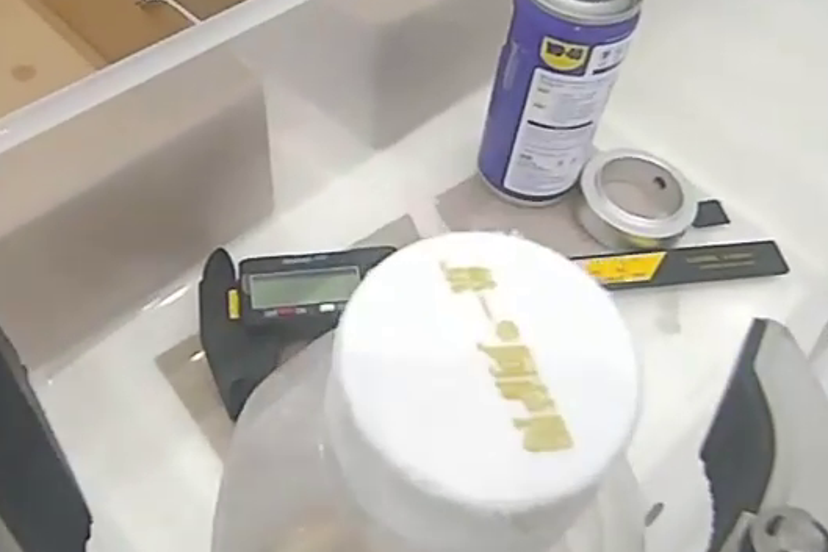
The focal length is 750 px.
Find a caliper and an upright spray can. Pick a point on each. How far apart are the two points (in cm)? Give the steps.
Caliper: pixel (295, 296), depth ≈ 26.7 cm
Upright spray can: pixel (561, 71), depth ≈ 26.1 cm
Offset in the image plane ≈ 12.2 cm
Depth offset = 26.7 − 26.1 = 0.6 cm
Distance = √(offset in the image plane² + depth offset²) = √(12.2² + 0.6²) = 12.2 cm
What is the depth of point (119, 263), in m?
0.257
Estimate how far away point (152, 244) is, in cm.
26.4
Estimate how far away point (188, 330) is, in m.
0.277
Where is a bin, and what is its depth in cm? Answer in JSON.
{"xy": [82, 177], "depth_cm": 21.9}
